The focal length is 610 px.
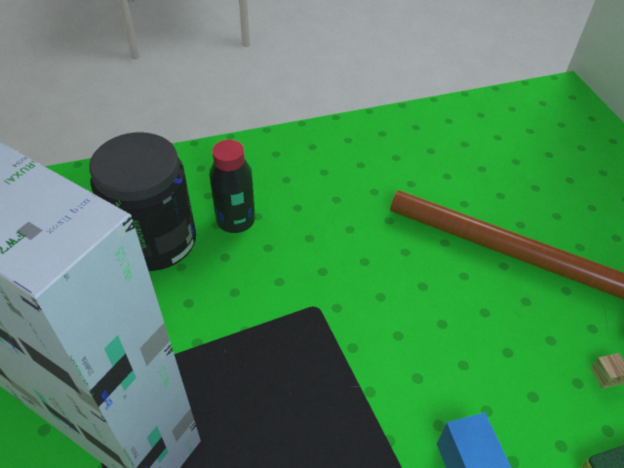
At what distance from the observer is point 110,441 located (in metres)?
0.39

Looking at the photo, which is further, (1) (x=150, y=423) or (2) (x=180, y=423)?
(2) (x=180, y=423)

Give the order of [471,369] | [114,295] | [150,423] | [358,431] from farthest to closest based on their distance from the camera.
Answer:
[471,369] > [358,431] > [150,423] > [114,295]

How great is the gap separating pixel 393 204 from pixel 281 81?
1.45 meters

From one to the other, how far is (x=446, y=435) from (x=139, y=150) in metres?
0.35

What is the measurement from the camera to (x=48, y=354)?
314 millimetres

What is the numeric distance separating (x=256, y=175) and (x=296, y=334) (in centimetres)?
21.3

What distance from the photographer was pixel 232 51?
2108 mm

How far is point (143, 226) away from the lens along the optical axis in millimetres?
547

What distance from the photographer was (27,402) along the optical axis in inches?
19.29

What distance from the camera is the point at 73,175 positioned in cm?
68.8

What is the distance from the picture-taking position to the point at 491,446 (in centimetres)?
45.4

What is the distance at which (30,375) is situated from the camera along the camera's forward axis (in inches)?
15.46

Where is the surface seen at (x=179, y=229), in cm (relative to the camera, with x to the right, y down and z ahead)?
(-12.5, -0.4, 57.7)

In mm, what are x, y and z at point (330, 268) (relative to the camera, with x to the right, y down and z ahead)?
(18, 35, 612)

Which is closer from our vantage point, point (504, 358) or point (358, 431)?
point (358, 431)

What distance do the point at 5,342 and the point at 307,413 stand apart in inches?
9.79

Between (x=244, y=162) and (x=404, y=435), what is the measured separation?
28.7 centimetres

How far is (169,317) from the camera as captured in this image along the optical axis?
1.873 feet

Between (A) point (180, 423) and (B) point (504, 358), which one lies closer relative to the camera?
(A) point (180, 423)

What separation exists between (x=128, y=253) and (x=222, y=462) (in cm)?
25.8

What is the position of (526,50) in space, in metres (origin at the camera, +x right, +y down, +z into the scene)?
(0.758, -0.651, 2.153)

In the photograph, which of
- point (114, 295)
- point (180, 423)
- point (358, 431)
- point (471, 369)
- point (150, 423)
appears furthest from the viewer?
point (471, 369)
